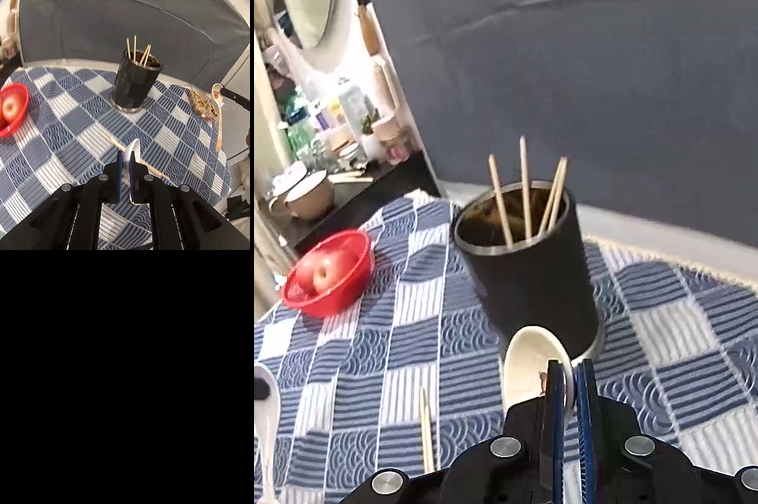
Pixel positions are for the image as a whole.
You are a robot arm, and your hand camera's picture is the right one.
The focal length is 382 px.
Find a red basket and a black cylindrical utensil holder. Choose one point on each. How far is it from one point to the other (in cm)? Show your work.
Red basket: pixel (340, 294), depth ≈ 48.2 cm
Black cylindrical utensil holder: pixel (535, 275), depth ≈ 29.0 cm
Gap across the image ≈ 29.8 cm
Depth gap = 48.2 − 29.0 = 19.2 cm
Distance = √(gap across the image² + depth gap²) = √(29.8² + 19.2²) = 35.4 cm
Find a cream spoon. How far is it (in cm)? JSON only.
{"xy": [529, 368], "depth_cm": 14.2}
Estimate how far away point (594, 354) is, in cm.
37.8
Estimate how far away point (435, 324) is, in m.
0.46
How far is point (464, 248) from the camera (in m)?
0.28
